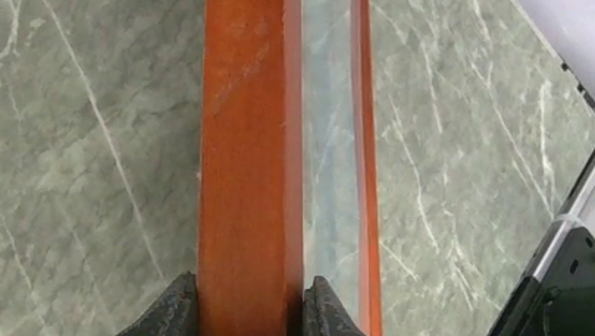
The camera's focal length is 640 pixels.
Query: Estimate the distance from the camera to pixel 100,213. Tell me briefly.
Result: The camera is 14.9 inches from pixel 100,213.
Query: How far back is pixel 535,81 relative to pixel 437,254, as seen by the camera? Tell me briefly.
Result: Roughly 5.0 inches farther from the camera.
Query: Which one is more in the foreground, pixel 412,141 or pixel 225,273? Tell me briefly.
Result: Pixel 225,273.
Query: Estimate the real-world distance between pixel 100,213 and pixel 287,219. Tell me briefly.
Result: It's about 10.7 inches.
Query: Pixel 225,273 from pixel 438,182, distance? Tell me briefly.
Result: The distance is about 16.4 inches.
